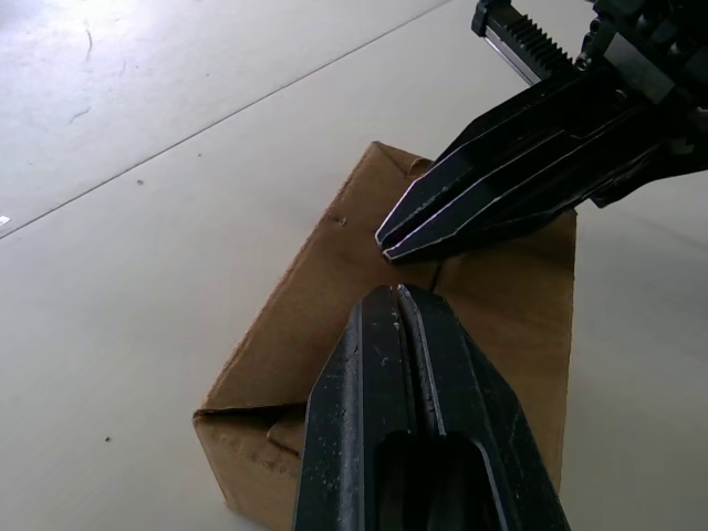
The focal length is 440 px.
**pixel (59, 147) vs pixel (170, 83), which is further away**
pixel (170, 83)

**pixel (574, 219) vs pixel (490, 211), which is further away**
pixel (574, 219)

**pixel (160, 177) vs pixel (564, 59), which is further away**
pixel (160, 177)

**How far is pixel (108, 21) from me, looking through this camera? A rough figure will do.**
0.30 m

